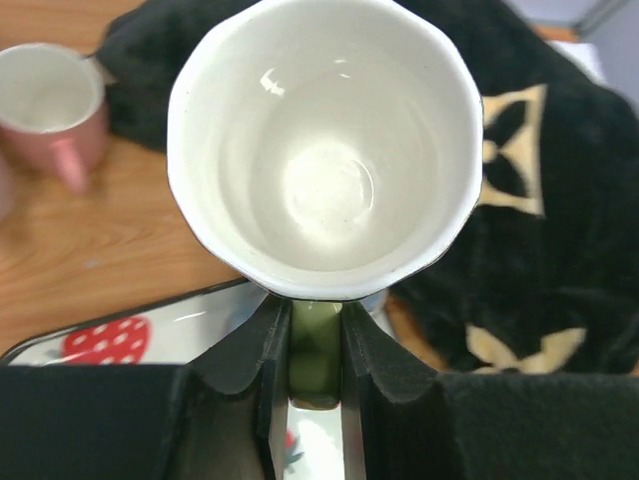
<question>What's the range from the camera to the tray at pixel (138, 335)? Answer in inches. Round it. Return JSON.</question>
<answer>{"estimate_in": 15}</answer>
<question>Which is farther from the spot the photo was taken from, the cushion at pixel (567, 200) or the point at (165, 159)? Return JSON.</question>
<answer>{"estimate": "point at (165, 159)"}</answer>
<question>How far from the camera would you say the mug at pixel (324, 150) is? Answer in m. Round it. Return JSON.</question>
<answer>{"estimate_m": 0.14}</answer>
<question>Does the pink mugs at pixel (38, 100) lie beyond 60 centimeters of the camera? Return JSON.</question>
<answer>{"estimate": false}</answer>
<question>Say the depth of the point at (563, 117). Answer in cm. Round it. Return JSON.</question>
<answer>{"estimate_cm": 36}</answer>
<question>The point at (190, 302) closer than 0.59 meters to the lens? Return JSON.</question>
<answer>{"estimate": true}</answer>
